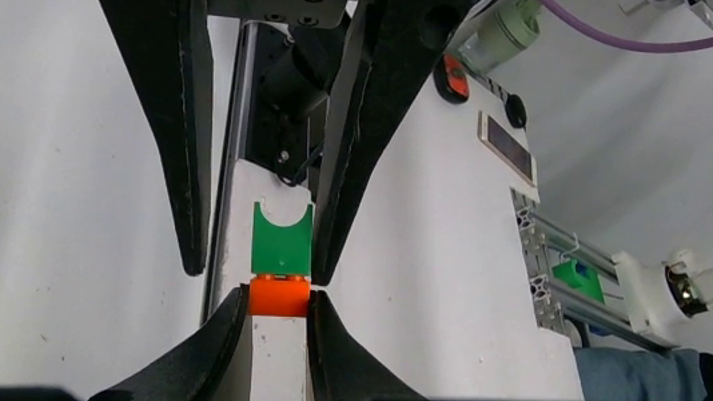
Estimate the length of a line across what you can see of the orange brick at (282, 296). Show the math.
Actual span ≈ 1.6 cm
Edge pixels: (248, 295), (308, 298)
Span in the image = sqrt((308 - 248)^2 + (298 - 295)^2) = 60 px
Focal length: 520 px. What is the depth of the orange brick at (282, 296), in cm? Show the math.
Distance from the camera = focal length * actual span / span in the image = 520 * 1.6 / 60 = 13.9 cm
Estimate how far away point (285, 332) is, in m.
0.11
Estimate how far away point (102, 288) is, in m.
0.38
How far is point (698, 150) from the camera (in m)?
1.21
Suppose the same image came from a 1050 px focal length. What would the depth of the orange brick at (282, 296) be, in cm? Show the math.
Distance from the camera = focal length * actual span / span in the image = 1050 * 1.6 / 60 = 28.0 cm
